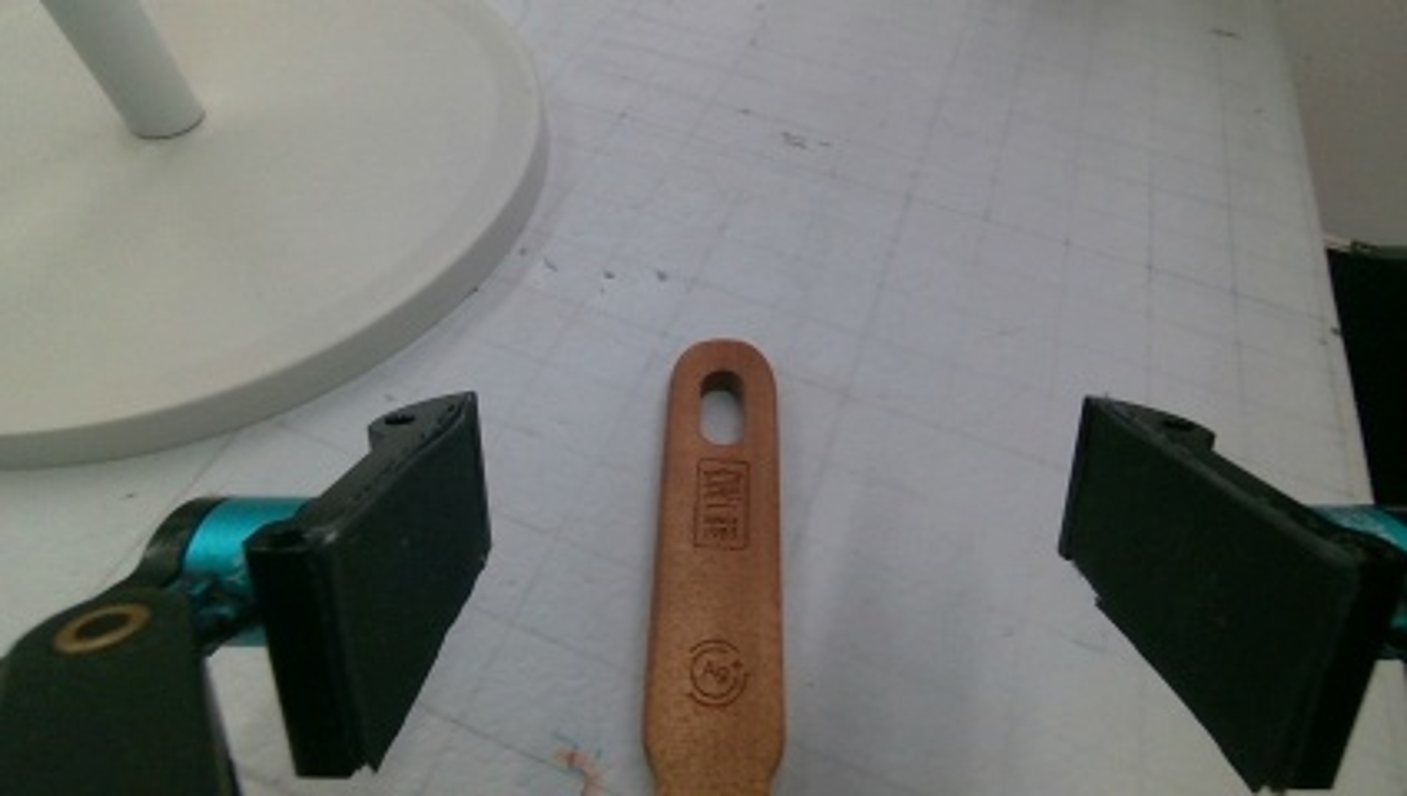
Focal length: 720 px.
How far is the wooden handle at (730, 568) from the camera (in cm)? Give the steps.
Actual span ≈ 2.3 cm
Edges: (658, 568), (778, 568)
Apparent span = 778 − 658 = 120 px
Depth = focal length × actual span / apparent span = 720 × 2.3 / 120 = 13.8 cm
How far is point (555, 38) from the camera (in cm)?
25.7
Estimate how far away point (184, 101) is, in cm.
19.8
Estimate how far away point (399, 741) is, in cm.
12.8
